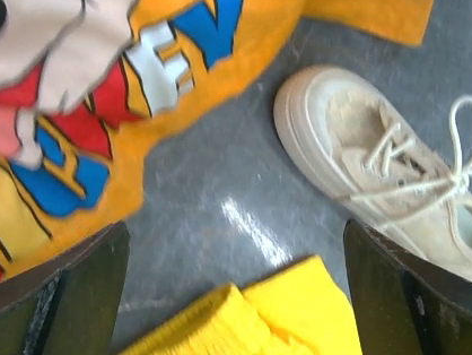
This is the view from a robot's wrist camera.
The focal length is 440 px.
So is the shoe at <342, 133> left of the fingers, or right of them?

Right.

Forward distance along the gripper's axis, fingertips to the orange cartoon shirt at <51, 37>?

Around 4.4 inches.

With respect to the gripper, is the orange cartoon shirt located on the left or on the right?

Left.

Tool tip moves 4.7 inches along its heading. Still short of the shoe at <342, 133> afterwards? Return a boolean.

True

